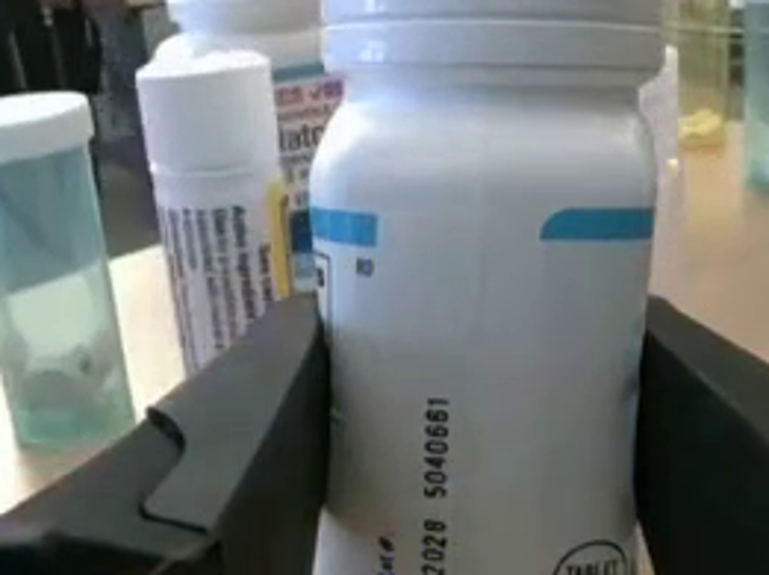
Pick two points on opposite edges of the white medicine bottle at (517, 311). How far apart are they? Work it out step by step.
Actual span ≈ 3.1 cm
Opposite edges: (320, 304), (643, 317)
Apparent span = √((643 − 320)² + (317 − 304)²) = 323 px
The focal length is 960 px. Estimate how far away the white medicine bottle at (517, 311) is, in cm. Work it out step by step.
Depth = focal length × actual span ÷ apparent span = 960 × 3.1 ÷ 323 = 9.2 cm
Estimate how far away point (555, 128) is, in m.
0.089
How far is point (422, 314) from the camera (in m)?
0.089
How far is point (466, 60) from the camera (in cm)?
8.9
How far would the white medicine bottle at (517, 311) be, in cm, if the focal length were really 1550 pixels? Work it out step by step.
Depth = focal length × actual span ÷ apparent span = 1550 × 3.1 ÷ 323 = 14.9 cm
